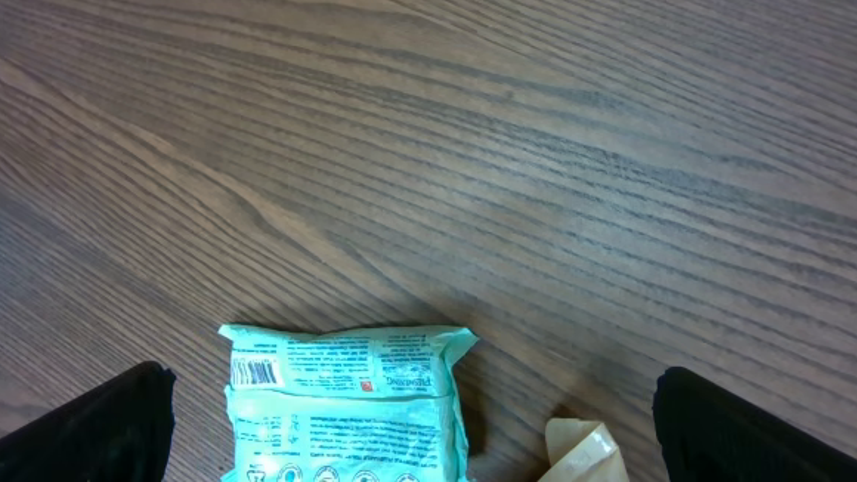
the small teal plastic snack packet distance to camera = 212 millimetres.
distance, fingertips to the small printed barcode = 160 millimetres.
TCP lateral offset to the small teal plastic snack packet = 37 millimetres to the left.
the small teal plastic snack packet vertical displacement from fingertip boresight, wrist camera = 91 millimetres down.
